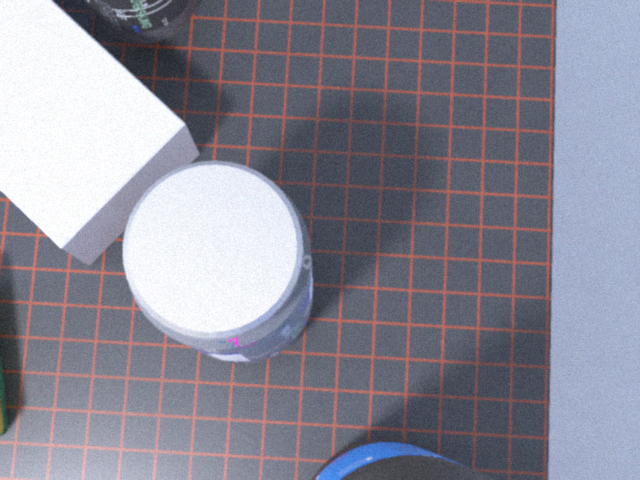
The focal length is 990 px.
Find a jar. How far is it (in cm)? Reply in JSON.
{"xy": [220, 261], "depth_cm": 32.4}
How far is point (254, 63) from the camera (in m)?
0.481
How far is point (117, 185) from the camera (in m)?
0.417
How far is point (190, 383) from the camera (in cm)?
45.5
